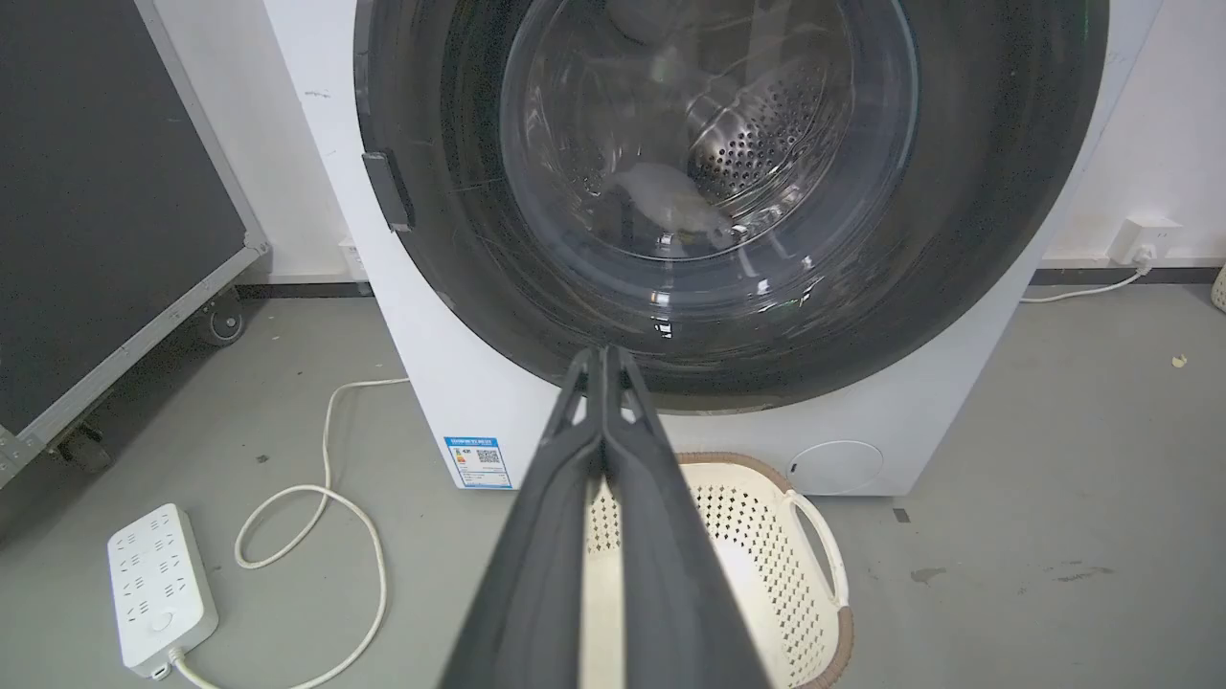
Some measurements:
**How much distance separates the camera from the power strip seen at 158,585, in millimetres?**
It's 569 millimetres away.

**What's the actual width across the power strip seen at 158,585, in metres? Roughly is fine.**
That'd be about 0.12 metres.

